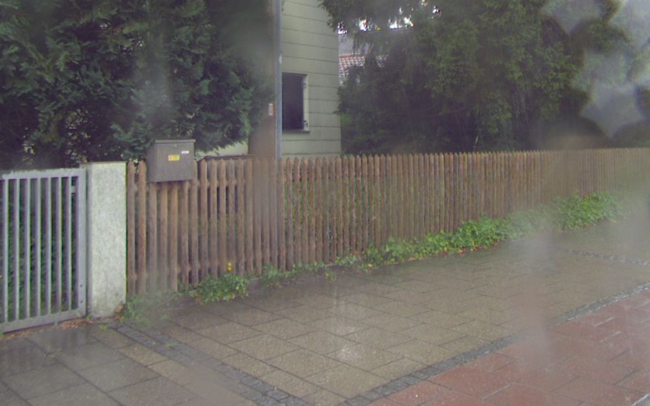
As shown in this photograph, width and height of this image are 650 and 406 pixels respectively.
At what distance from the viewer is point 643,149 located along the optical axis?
12254 mm

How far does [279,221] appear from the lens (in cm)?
703

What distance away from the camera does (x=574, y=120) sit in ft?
47.3

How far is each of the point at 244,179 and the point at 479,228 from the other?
3623mm

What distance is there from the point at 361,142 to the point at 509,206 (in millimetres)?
7204

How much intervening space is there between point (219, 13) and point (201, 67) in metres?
0.46

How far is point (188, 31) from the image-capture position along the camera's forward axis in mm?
5042

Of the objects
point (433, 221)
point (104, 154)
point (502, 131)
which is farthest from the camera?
point (502, 131)

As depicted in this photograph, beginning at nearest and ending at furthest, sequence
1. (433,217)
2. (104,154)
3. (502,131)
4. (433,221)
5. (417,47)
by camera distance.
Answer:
(104,154)
(433,221)
(433,217)
(417,47)
(502,131)

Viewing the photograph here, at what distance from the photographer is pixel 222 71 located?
562 cm

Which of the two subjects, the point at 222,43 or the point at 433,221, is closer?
the point at 222,43

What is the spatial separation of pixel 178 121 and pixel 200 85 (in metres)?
0.48

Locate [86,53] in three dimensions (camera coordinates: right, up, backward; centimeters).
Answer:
(-178, 107, -478)

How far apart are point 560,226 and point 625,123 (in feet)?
16.9

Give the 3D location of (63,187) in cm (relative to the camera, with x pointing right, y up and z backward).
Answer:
(-182, 9, -453)

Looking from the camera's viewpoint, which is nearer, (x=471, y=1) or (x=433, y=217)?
(x=433, y=217)

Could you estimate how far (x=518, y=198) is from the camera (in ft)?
30.0

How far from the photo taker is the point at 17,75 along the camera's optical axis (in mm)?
4517

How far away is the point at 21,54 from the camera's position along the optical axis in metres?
4.57

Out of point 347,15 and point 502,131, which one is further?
point 502,131

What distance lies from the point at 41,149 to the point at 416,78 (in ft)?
26.1

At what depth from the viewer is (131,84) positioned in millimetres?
4985

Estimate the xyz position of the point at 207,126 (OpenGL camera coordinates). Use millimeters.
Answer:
(-1032, 641, -5788)
